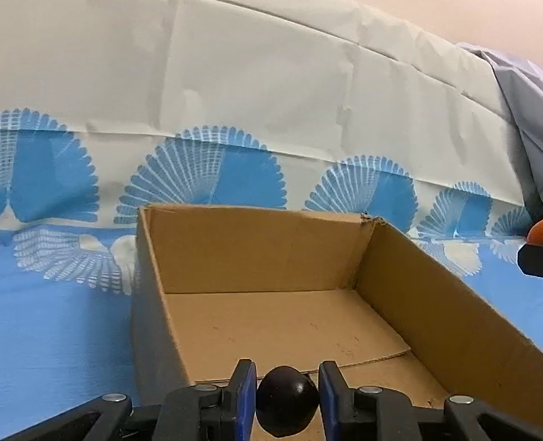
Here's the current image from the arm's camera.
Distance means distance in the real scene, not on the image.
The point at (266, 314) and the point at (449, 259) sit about 48.0 cm from each other.
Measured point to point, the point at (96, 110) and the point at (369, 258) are 40.8 cm apart.
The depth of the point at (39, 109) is 48.1 cm.
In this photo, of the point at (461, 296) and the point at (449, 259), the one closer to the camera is the point at (461, 296).
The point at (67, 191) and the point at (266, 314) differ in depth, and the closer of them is the point at (266, 314).
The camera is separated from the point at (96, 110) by 52.0 cm.
